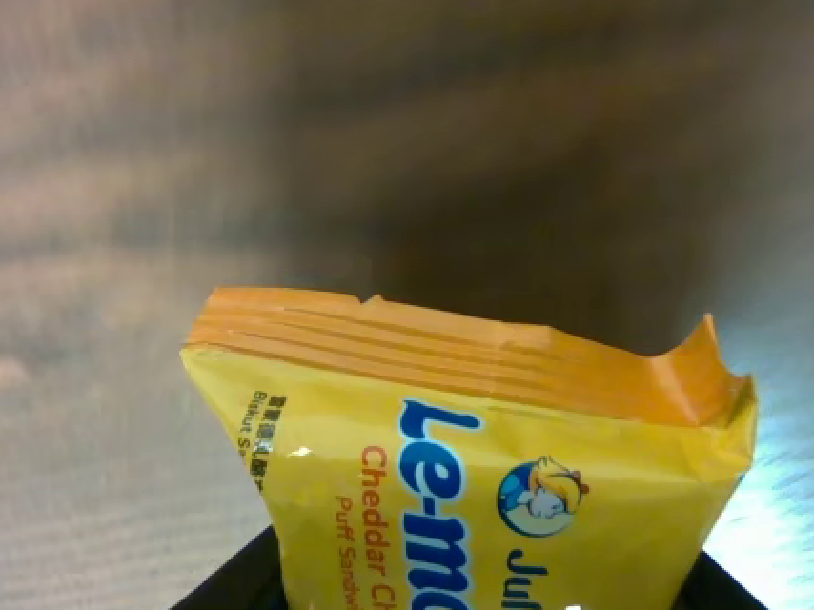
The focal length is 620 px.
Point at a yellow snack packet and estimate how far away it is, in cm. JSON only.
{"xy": [494, 462], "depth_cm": 5.8}
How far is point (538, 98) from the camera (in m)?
0.081
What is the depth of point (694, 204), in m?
0.083
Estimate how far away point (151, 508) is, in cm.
11.9
